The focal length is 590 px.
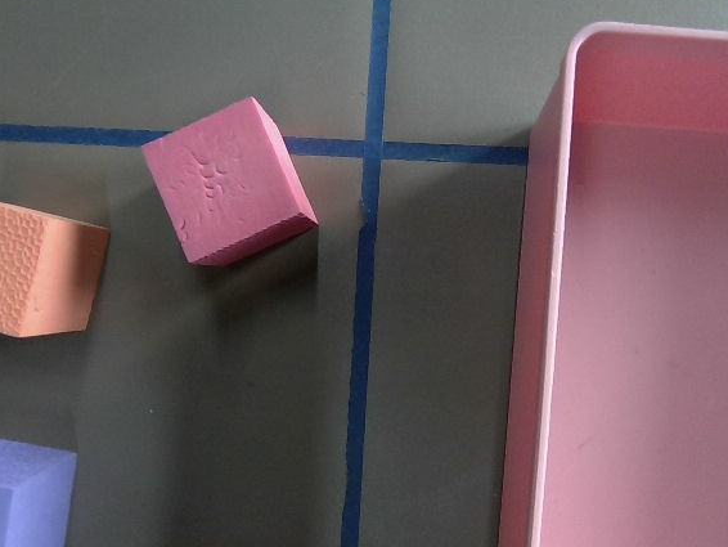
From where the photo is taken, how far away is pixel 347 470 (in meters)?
0.338

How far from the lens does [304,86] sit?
1.123 ft

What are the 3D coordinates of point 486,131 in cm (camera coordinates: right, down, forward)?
(6.9, -8.0, 33.6)

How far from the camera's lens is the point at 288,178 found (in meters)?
0.291

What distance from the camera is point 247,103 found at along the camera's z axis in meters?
0.285

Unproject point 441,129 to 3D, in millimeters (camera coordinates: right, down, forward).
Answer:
(44, -82, 337)

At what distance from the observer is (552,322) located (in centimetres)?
23.1

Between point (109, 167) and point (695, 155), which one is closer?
point (695, 155)

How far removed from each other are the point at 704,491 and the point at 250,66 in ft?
1.143

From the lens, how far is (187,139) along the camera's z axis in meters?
0.287

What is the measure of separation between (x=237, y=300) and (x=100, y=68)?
0.158 metres

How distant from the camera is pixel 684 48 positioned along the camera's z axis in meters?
0.241

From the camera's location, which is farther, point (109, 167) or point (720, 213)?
point (109, 167)

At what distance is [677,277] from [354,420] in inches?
7.73

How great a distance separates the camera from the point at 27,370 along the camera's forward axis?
13.78 inches

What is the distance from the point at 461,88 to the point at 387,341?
150 millimetres

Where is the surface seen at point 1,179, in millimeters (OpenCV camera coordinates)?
(-213, -55, 352)

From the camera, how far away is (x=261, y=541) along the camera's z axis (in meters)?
0.340

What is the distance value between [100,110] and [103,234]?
7.4 centimetres

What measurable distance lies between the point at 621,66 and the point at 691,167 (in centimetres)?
9.9
